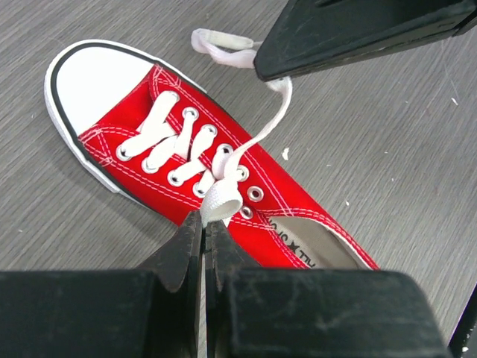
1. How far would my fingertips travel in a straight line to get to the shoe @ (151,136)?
6.4 cm
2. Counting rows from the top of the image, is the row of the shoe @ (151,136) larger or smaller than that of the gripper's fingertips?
smaller
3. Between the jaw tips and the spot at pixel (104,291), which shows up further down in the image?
the spot at pixel (104,291)
